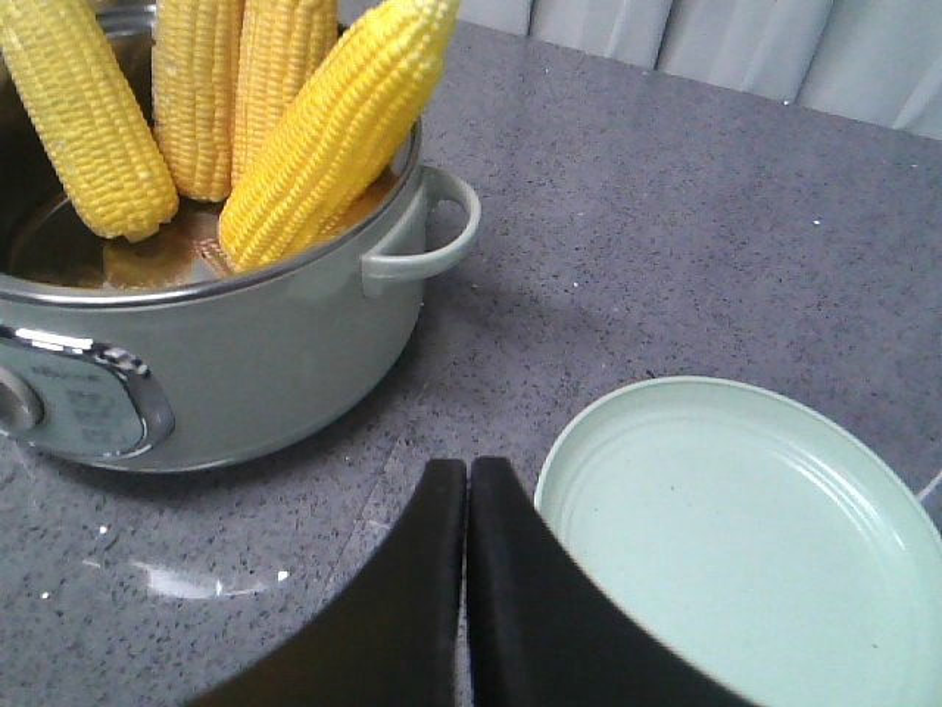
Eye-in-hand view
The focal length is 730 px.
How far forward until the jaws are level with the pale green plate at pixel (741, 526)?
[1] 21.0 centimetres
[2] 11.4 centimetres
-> [1] 21.0 centimetres
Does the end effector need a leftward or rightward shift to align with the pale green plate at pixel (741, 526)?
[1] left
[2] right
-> [2] right
